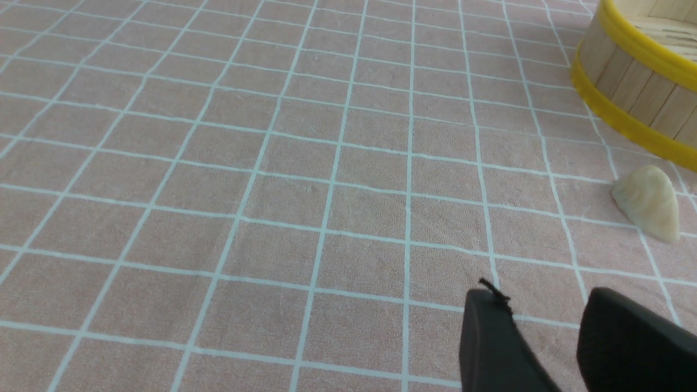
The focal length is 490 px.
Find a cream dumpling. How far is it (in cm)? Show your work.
Pixel: (647, 201)
Endpoints: (633, 171), (668, 242)
Span in pixels = sqrt((668 - 633)^2 + (242 - 171)^2) = 79 px
Physical span ≈ 5.1 cm
Depth = focal length * physical span / span in pixels = 490 * 5.1 / 79 = 31.6 cm
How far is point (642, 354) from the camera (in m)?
0.093
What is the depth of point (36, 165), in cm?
28.7
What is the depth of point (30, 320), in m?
0.218
